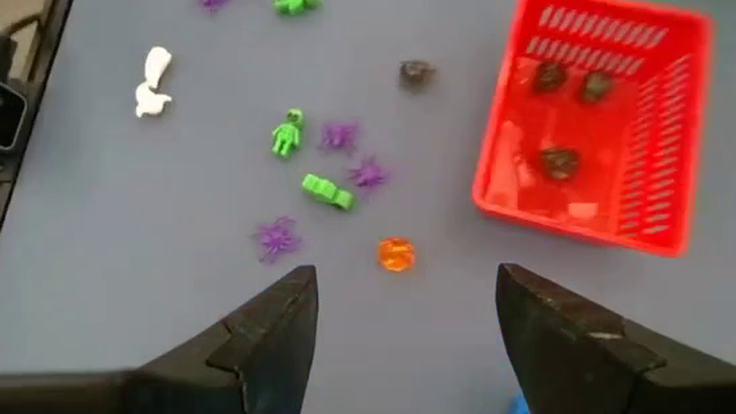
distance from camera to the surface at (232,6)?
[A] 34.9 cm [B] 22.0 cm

[A]

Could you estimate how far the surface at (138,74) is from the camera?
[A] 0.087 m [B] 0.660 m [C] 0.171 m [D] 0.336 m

[D]

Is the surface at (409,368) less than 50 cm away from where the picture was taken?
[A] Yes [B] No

[A]

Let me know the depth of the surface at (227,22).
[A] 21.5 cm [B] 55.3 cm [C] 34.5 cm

[C]

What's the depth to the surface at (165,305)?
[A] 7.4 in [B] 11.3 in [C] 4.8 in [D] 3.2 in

[B]

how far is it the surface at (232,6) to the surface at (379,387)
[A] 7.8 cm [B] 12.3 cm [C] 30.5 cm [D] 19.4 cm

[C]

